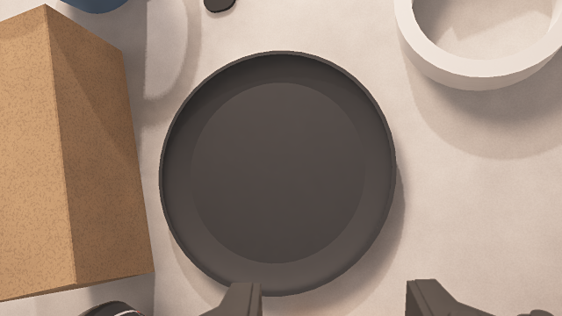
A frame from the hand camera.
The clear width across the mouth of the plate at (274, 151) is 14.3 cm.
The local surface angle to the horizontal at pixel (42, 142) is 0°.
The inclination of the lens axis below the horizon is 72°.
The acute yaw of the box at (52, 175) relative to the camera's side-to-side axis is 78°.
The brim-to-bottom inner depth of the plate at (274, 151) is 0.9 cm.
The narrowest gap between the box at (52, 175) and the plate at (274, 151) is 1.8 cm.
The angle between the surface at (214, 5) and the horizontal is 1°.
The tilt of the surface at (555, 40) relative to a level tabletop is 0°.
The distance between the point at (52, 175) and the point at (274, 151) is 12.4 cm.
